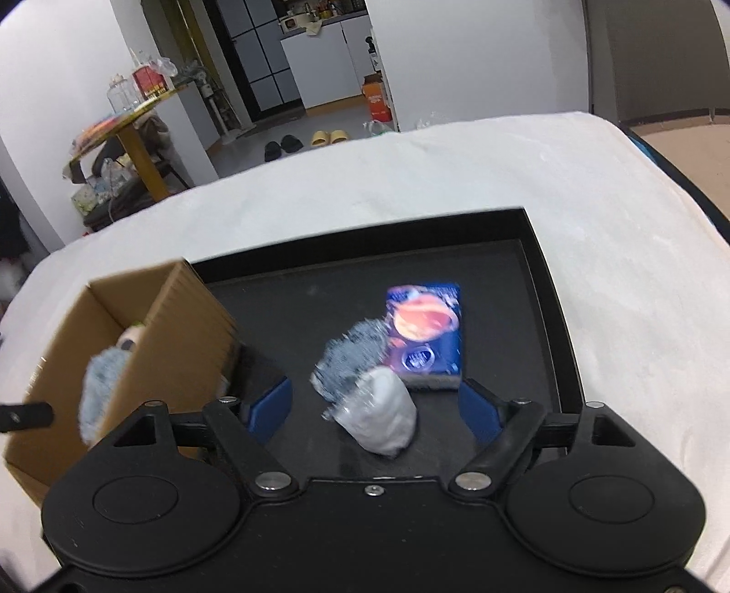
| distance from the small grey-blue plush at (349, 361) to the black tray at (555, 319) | 13.0 cm. |
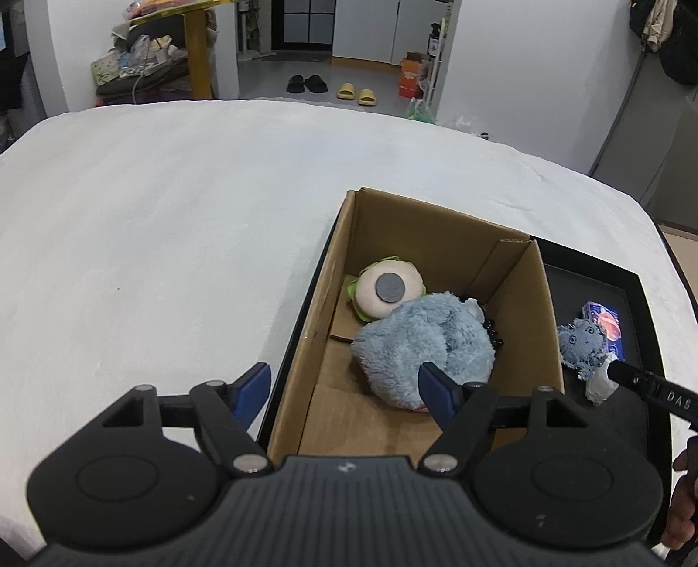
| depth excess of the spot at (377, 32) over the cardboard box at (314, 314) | 169.2 cm. |
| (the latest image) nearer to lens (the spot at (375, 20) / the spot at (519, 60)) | The spot at (519, 60). |
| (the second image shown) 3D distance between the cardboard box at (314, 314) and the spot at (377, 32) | 257.5 cm. |
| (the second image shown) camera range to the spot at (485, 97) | 117.6 cm. |
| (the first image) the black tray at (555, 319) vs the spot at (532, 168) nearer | The black tray at (555, 319). |
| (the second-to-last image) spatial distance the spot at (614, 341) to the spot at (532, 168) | 25.0 cm. |
